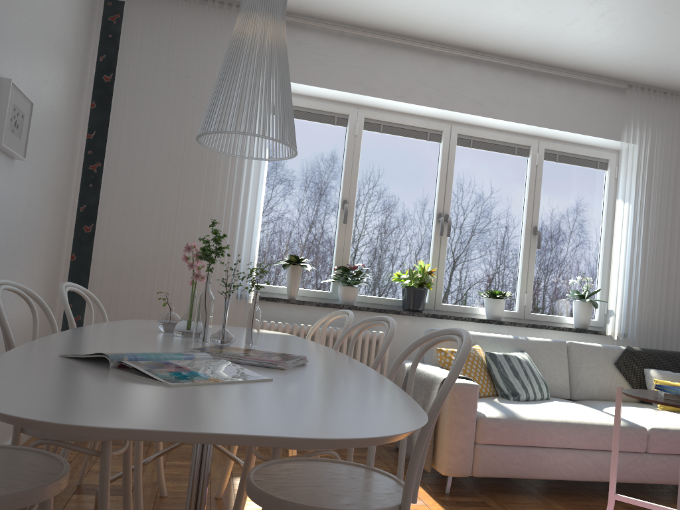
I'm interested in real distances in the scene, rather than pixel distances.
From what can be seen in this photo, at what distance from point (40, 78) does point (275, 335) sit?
67.5 inches

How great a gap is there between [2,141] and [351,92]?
246 centimetres

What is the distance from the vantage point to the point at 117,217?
3.79 m

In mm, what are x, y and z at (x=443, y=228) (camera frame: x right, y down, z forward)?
(805, -283, 4562)

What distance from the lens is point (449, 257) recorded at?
461 cm

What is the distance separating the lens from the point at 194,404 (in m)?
0.93

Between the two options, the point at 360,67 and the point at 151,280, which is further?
the point at 360,67

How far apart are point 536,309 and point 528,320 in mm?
125

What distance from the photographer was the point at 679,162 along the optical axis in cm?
471

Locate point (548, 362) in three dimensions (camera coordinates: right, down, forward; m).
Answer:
(1.43, 0.67, 4.04)

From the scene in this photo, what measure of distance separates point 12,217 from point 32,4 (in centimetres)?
96

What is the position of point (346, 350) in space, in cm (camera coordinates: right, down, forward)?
(4, 57, 392)

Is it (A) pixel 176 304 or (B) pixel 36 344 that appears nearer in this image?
(B) pixel 36 344

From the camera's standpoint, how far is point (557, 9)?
368 cm

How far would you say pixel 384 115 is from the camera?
4.49 meters

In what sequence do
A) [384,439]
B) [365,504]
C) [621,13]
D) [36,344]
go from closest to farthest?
[384,439]
[365,504]
[36,344]
[621,13]

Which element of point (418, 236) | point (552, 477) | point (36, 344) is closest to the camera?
point (36, 344)

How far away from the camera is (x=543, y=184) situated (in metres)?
4.80

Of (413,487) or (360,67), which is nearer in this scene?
(413,487)

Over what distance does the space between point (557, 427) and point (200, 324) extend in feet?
7.18

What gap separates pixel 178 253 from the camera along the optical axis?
3.84m

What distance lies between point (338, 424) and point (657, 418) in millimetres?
3321

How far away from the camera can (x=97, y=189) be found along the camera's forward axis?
3.84 metres
